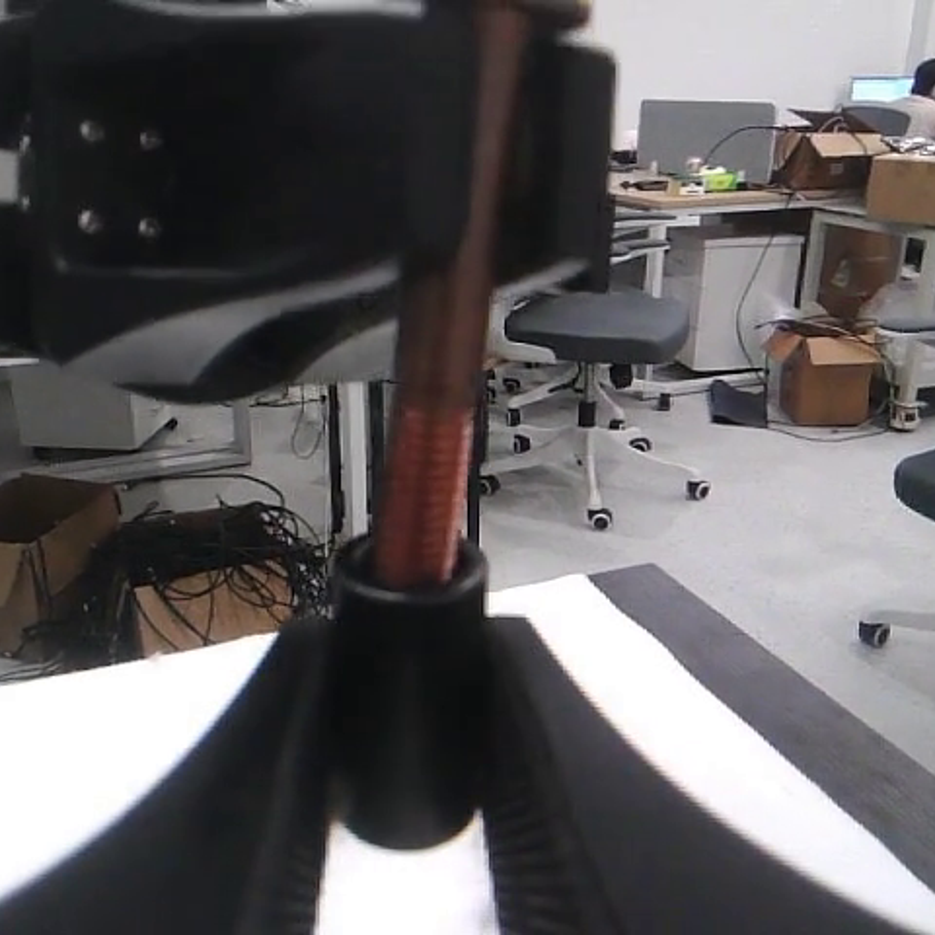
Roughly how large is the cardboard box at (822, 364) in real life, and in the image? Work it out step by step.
Physical span ≈ 35.4 cm
Edges: (822, 324), (822, 425)
Span in pixels = 425 - 324 = 101 px
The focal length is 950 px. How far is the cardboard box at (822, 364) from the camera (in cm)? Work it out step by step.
Distance = focal length × physical span / span in pixels = 950 × 35.4 / 101 = 333.0 cm
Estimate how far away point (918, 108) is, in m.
3.796
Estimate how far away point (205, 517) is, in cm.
216.6
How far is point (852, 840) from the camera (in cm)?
52.5
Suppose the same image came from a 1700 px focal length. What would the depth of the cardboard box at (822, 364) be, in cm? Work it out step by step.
Distance = focal length × physical span / span in pixels = 1700 × 35.4 / 101 = 595.8 cm
